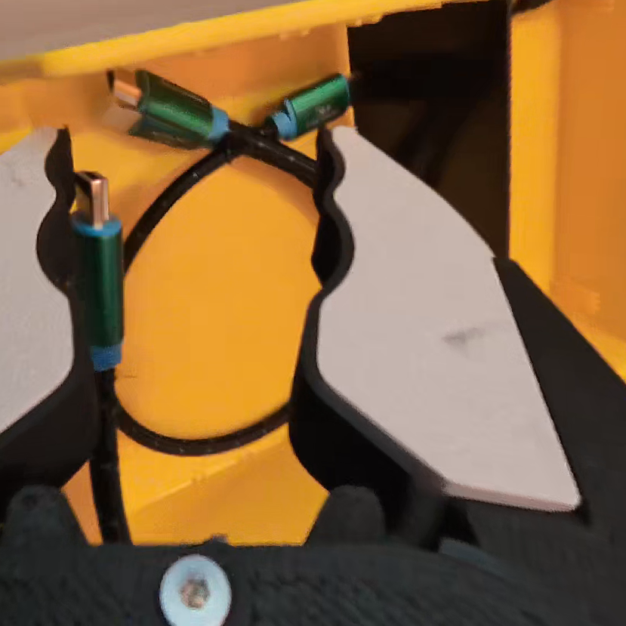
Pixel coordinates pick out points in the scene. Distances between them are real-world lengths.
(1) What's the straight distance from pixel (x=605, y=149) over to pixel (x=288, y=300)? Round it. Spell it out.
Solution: Eighteen centimetres
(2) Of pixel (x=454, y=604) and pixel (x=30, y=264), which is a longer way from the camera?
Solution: Pixel (x=30, y=264)
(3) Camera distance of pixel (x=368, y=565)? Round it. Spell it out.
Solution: Six centimetres
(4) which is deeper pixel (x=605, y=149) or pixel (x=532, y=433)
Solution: Pixel (x=605, y=149)
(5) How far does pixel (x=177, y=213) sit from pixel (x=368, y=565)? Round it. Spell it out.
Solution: Eighteen centimetres
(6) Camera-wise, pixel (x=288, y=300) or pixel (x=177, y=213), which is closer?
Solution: Pixel (x=177, y=213)
